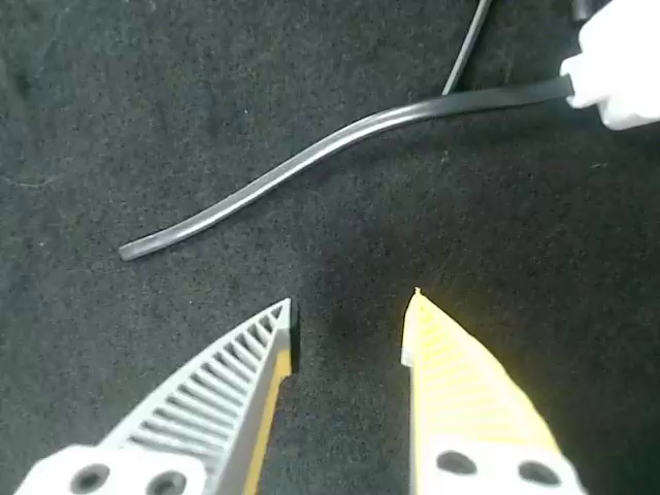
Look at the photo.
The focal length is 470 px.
> Roughly how far is the surface at (615, 92) from the surface at (476, 110) in the actual scene? Round it.
0.03 m
> what depth is the surface at (562, 109) at
Round it.
0.12 m
> Quick check: how far is the surface at (402, 200) from the surface at (417, 24)? Round it.
0.05 m
> Roughly how far is the surface at (101, 299) from the surface at (393, 363) in the actual scene? Round it.
0.09 m
> When you look at this picture and think about how far things are from the camera, which would you say is nearer, the surface at (476, 110) or the surface at (101, 299)?
the surface at (476, 110)
> Which is nearer to us in this shot, the surface at (615, 92) or the surface at (393, 363)?
the surface at (615, 92)
